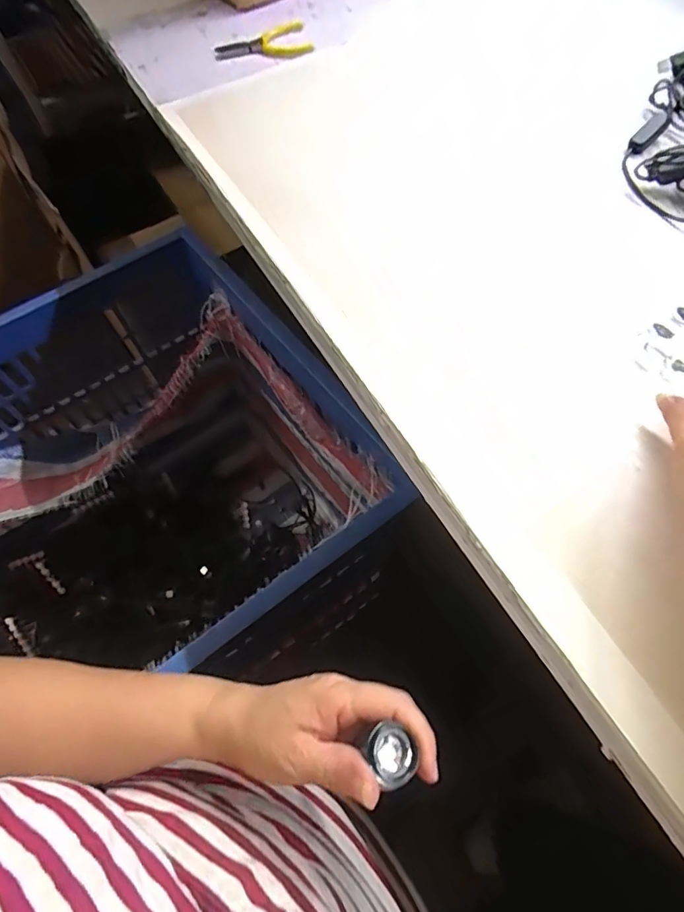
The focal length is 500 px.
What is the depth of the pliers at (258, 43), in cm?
62.6
